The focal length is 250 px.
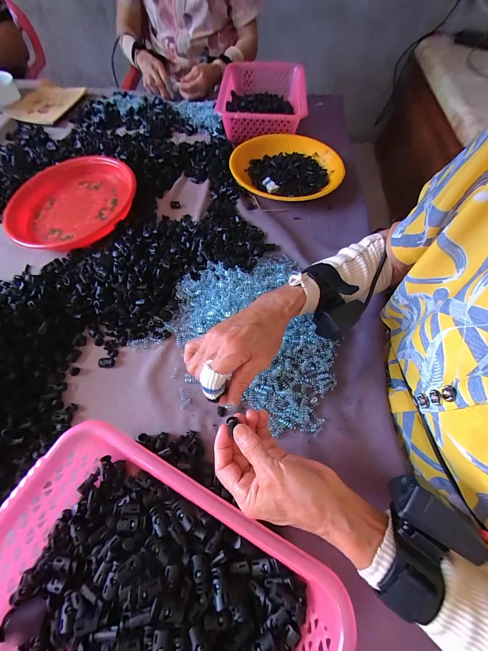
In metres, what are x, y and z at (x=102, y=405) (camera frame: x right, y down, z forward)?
(-0.196, 0.111, 0.347)

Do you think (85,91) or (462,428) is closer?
(462,428)

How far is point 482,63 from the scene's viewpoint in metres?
1.014

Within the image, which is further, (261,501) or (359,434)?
(359,434)

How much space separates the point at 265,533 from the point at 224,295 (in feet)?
0.961

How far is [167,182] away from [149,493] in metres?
0.596

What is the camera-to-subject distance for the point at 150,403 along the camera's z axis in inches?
13.55

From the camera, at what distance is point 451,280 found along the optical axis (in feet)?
0.817

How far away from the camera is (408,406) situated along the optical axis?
0.298 meters

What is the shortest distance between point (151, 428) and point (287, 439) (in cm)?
17.8

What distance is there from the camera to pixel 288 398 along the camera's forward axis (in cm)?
34.3

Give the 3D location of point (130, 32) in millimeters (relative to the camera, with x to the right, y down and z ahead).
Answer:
(-358, -921, 785)

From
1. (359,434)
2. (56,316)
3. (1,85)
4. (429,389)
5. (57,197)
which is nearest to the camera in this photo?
(429,389)

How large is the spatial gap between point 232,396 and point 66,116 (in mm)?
925

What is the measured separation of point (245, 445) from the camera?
0.784 ft

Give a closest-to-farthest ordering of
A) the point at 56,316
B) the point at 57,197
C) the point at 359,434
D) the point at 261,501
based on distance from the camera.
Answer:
1. the point at 261,501
2. the point at 359,434
3. the point at 56,316
4. the point at 57,197

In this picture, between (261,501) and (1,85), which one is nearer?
(261,501)

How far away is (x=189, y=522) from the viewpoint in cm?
24.7

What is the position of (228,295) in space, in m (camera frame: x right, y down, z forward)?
(-0.024, -0.048, 0.393)

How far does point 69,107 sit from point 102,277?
2.264ft

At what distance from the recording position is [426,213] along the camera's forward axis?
0.808 ft

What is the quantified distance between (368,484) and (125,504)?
0.280 m

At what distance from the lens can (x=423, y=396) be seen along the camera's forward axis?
0.838ft
